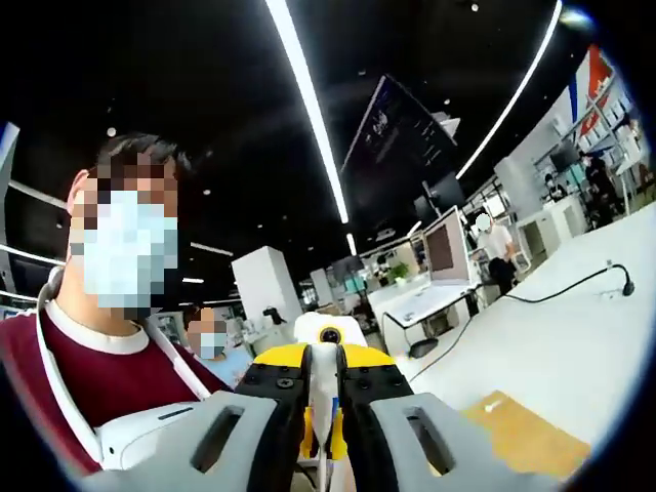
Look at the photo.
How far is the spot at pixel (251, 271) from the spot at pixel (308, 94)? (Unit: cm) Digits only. 379
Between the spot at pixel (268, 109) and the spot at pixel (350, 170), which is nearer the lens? spot at pixel (350, 170)
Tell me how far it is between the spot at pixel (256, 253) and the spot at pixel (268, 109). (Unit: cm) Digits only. 319
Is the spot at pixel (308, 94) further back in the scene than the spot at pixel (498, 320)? Yes.
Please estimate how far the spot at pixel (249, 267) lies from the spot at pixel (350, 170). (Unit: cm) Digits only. 405
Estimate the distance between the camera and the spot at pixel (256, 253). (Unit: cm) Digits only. 460
